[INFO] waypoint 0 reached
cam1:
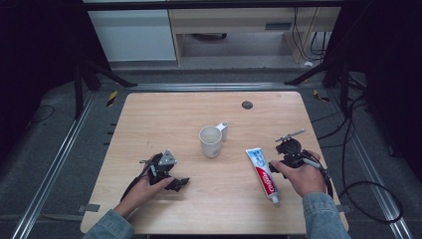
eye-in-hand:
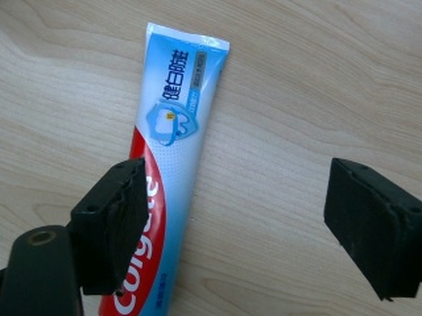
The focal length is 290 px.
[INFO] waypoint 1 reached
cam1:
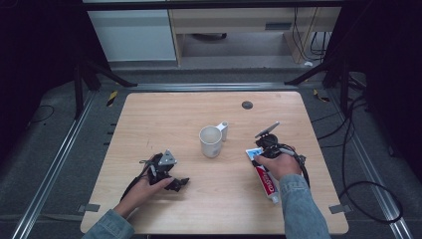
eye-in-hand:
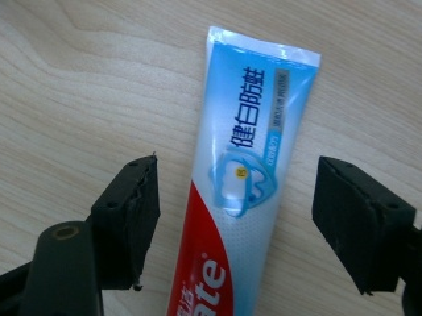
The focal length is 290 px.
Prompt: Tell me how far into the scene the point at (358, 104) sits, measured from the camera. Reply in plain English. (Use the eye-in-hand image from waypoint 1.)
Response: From where the picture was taken, the point at (358, 104) is about 151 mm away.

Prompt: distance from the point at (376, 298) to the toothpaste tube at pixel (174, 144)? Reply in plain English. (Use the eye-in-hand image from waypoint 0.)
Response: Taking depth into account, the point at (376, 298) and the toothpaste tube at pixel (174, 144) are 168 mm apart.

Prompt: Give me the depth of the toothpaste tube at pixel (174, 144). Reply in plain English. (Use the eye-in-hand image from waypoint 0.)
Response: The camera's distance to the toothpaste tube at pixel (174, 144) comes out to 169 mm.

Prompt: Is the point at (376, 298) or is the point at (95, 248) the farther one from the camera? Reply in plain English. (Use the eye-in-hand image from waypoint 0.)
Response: Looking at the point at (376, 298) and the point at (95, 248), the one further back is the point at (376, 298).

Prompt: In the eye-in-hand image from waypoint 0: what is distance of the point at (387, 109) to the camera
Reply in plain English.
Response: The point at (387, 109) is at a depth of 211 mm.

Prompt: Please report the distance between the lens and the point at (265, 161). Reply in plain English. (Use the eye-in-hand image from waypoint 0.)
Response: The photo places the point at (265, 161) at a depth of 198 mm.

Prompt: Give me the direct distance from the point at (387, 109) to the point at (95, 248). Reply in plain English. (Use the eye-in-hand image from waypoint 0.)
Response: The point at (387, 109) and the point at (95, 248) sit about 221 mm from each other.

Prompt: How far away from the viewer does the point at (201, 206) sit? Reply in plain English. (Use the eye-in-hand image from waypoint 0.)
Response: In camera coordinates, the point at (201, 206) has a depth of 190 mm.

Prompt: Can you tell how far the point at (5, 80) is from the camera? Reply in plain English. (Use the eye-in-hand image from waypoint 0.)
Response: Along the camera's viewing axis, the point at (5, 80) is 195 mm out.

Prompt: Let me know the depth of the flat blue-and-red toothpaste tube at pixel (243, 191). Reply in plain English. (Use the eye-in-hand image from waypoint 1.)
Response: Looking through the camera, the flat blue-and-red toothpaste tube at pixel (243, 191) is about 126 mm away.

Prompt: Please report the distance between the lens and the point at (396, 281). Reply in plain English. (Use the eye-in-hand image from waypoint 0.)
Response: From where the picture was taken, the point at (396, 281) is about 68 mm away.

